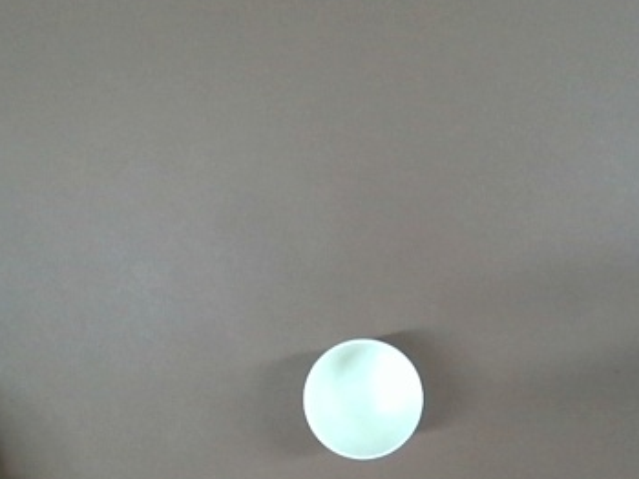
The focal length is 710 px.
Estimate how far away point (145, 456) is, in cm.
54.7
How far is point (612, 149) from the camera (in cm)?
51.6
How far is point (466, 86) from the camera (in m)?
0.516
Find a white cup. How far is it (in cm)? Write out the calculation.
Position in the image: (362, 386)
Endpoints: (303, 399), (422, 399)
Apparent size = 422 − 303 = 119 px
Actual size ≈ 7.8 cm
Distance = focal length × actual size ÷ apparent size = 710 × 7.8 ÷ 119 = 46.5 cm
